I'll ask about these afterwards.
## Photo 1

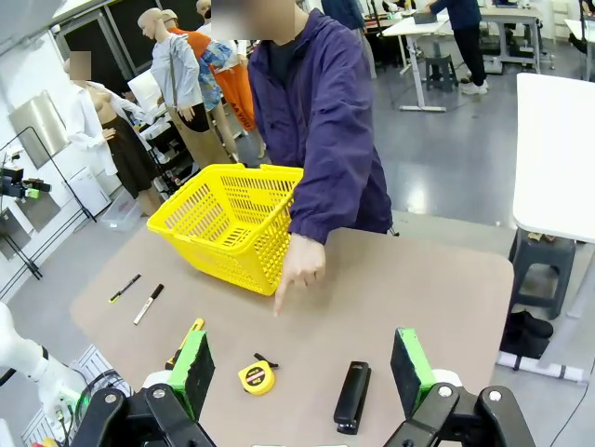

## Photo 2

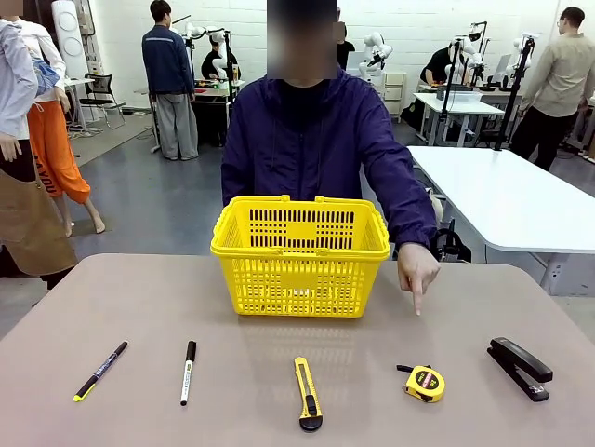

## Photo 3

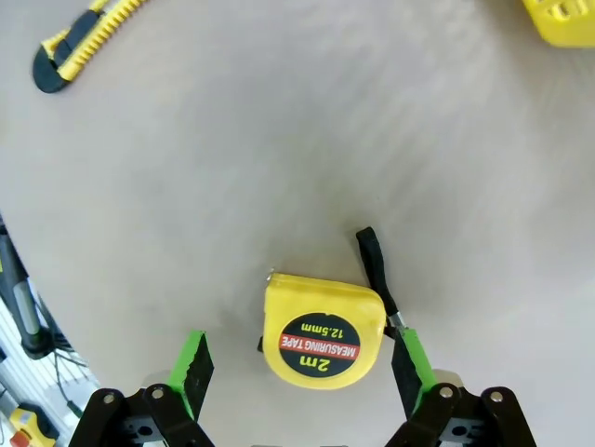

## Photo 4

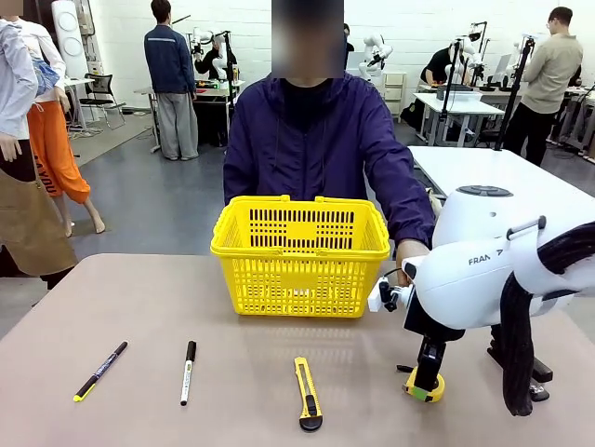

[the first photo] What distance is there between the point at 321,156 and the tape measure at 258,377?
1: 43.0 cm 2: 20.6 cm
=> 1: 43.0 cm
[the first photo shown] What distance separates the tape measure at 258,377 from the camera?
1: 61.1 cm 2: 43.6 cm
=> 1: 61.1 cm
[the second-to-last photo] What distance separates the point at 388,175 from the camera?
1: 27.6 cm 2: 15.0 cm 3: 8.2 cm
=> 2: 15.0 cm
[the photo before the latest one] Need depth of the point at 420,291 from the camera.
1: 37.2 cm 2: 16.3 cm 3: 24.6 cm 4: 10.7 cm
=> 2: 16.3 cm
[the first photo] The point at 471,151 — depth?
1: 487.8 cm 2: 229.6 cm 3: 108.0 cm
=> 2: 229.6 cm
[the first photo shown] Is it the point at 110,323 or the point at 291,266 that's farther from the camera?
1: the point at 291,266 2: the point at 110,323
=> 2: the point at 110,323
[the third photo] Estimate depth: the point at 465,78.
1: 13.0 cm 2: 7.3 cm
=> 1: 13.0 cm
